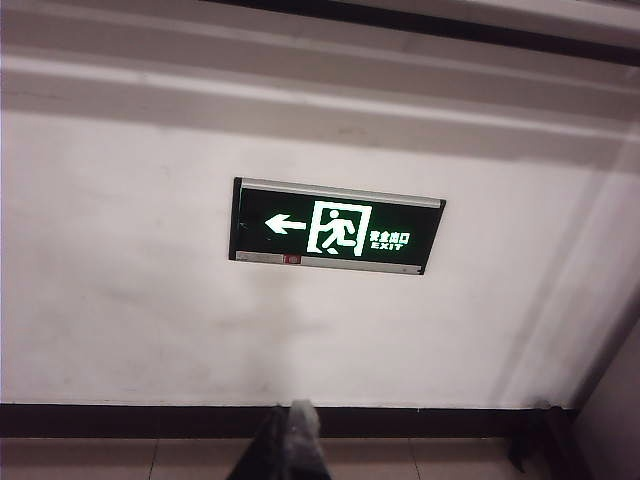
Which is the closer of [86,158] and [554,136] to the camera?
[86,158]

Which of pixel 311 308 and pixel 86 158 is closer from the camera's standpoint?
pixel 86 158

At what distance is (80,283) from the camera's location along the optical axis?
0.61 metres

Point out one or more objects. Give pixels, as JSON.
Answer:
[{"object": "exit sign", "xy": [339, 226]}]

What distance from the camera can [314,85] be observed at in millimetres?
517

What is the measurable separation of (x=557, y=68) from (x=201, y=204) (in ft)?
1.52

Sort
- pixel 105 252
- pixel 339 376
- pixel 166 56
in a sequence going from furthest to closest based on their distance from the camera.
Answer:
pixel 339 376
pixel 105 252
pixel 166 56

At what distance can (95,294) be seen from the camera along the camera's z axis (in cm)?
62.5

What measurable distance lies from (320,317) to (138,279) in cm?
26.6

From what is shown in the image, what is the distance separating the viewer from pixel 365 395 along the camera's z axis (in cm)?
79.3

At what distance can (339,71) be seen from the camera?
0.51 meters

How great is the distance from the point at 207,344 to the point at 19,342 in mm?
258

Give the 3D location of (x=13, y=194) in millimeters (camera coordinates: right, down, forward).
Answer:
(-368, -52, 538)

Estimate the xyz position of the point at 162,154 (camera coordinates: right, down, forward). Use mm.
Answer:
(-192, -99, 536)

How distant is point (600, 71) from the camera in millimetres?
552

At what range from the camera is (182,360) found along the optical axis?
698 mm

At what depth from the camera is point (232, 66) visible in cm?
49.4

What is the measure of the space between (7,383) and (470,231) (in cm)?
71.9
